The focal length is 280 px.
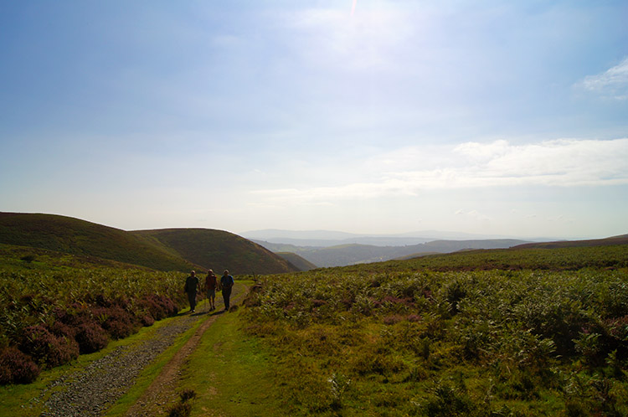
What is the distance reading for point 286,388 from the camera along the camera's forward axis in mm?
8992

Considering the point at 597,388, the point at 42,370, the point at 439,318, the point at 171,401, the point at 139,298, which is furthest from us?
the point at 139,298

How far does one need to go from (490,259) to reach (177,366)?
54.0m

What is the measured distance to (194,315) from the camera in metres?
21.8

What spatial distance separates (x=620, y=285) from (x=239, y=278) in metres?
58.2

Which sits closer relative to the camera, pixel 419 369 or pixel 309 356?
pixel 419 369

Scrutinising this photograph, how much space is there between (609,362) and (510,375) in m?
2.32

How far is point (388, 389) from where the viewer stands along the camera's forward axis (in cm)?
848

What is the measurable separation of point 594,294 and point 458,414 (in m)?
10.3

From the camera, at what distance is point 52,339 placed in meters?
11.6

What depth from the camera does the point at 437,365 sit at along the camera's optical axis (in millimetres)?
9727

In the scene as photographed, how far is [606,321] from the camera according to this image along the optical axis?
940 cm

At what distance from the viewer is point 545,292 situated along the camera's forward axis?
13.4 m

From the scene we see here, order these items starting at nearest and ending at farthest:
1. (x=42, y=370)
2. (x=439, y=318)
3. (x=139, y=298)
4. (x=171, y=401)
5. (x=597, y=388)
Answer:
1. (x=597, y=388)
2. (x=171, y=401)
3. (x=42, y=370)
4. (x=439, y=318)
5. (x=139, y=298)

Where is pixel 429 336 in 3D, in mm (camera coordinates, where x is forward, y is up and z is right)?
(12398, -5592, 5078)

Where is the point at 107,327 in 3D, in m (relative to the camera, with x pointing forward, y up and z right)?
(15.38, -6.48, -11.21)

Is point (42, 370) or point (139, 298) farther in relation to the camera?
point (139, 298)

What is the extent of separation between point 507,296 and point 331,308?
9.90 meters

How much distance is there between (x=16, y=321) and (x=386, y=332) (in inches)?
636

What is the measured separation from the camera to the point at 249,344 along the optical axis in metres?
13.9

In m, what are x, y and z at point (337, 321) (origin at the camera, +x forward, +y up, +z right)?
(16.42, -6.53, 1.38)

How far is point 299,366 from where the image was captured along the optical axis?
34.9 ft
